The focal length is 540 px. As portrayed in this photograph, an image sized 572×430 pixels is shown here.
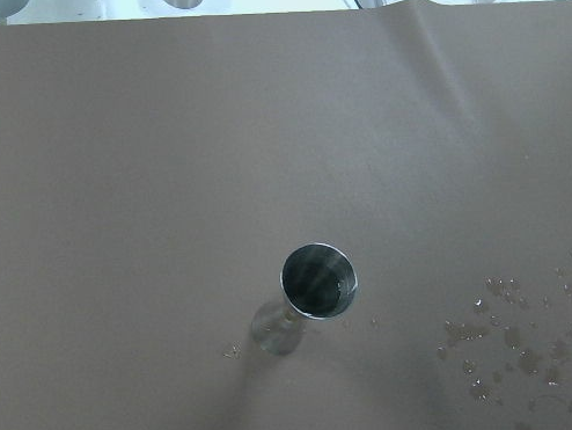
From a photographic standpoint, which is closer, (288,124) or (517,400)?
(517,400)

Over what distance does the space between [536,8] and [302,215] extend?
440mm

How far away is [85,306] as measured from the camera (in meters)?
0.393

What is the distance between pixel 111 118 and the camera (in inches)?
18.61

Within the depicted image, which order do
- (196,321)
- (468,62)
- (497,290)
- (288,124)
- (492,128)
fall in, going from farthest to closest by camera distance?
(468,62), (492,128), (288,124), (497,290), (196,321)

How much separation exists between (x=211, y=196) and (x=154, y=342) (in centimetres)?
13.2

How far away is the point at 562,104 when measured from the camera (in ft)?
1.987

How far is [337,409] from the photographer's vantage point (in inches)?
15.68

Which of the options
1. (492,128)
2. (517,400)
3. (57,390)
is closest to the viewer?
(57,390)

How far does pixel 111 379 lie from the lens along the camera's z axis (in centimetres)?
37.4

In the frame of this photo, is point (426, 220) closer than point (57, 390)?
No

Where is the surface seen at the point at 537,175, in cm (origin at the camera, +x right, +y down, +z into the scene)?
(25.5, -4.0, 54.9)

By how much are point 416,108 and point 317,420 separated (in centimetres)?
32.6

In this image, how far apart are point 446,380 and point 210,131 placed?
0.960ft

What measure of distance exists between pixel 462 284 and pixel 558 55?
0.346m

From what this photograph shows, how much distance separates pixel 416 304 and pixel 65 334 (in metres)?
0.277

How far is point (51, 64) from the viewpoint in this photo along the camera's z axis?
0.485m

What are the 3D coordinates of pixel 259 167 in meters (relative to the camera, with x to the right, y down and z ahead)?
(-0.023, -0.042, 0.483)

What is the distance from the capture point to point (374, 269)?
0.460 meters

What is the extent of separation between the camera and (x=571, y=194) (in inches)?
21.58

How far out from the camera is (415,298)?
45.5 cm

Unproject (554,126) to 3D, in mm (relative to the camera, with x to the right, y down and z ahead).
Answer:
(289, -95, 587)

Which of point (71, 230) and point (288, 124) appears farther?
point (288, 124)
